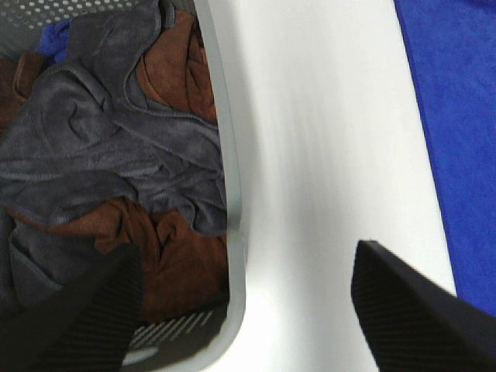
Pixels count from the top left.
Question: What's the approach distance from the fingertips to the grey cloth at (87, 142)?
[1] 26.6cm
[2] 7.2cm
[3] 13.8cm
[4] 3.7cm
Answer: 1

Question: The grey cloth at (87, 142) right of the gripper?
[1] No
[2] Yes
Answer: 1

